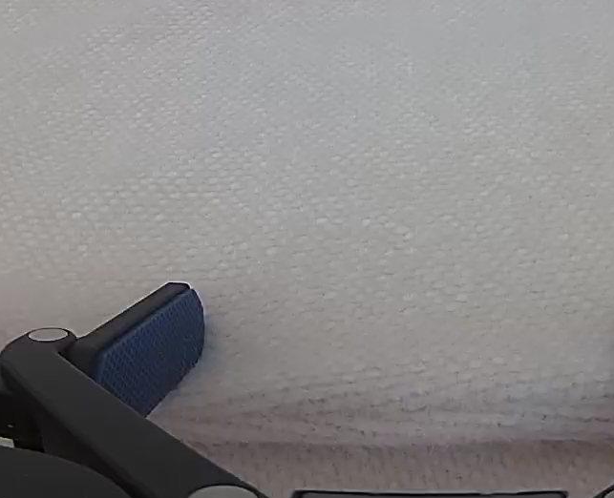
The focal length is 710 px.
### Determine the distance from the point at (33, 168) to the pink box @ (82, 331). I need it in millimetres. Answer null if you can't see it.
null

